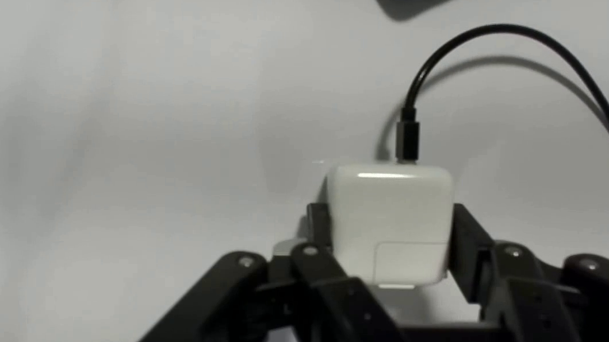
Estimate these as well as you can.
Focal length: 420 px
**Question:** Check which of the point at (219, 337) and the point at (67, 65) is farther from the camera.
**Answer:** The point at (67, 65).

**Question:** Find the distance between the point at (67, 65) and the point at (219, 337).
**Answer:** 4.6 inches.

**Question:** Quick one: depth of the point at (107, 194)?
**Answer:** 6.2 inches.

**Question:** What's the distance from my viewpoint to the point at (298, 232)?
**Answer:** 7.0 inches.

